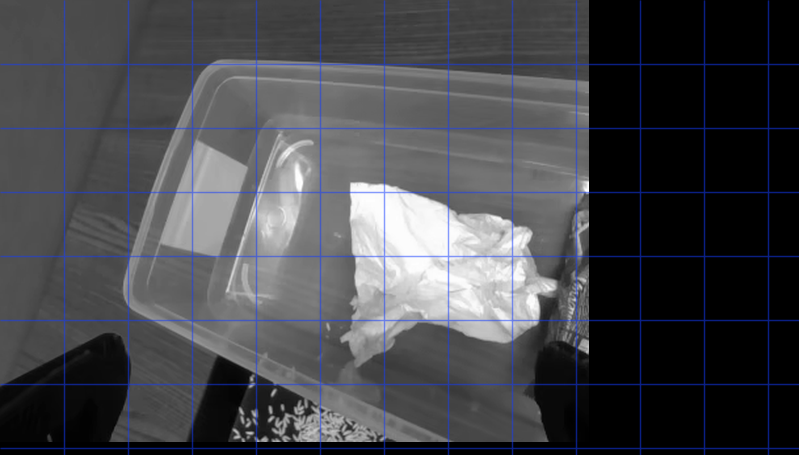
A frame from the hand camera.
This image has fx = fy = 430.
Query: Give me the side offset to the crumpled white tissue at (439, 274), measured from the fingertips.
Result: 6.7 centimeters right
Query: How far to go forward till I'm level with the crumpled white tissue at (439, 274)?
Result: Approximately 15.4 centimeters
